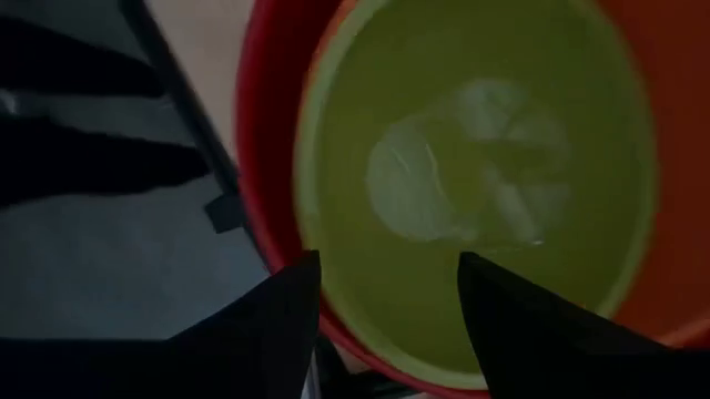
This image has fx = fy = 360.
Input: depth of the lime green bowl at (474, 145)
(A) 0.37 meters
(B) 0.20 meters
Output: (B) 0.20 meters
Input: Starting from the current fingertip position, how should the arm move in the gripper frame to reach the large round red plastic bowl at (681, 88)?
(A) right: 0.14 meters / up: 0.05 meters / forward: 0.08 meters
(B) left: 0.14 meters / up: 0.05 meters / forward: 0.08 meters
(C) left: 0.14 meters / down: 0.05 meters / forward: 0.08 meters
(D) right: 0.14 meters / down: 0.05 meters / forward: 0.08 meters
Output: (A) right: 0.14 meters / up: 0.05 meters / forward: 0.08 meters
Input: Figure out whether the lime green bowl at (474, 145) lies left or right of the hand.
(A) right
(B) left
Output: (A) right
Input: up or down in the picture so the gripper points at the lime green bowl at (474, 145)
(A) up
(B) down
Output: (A) up
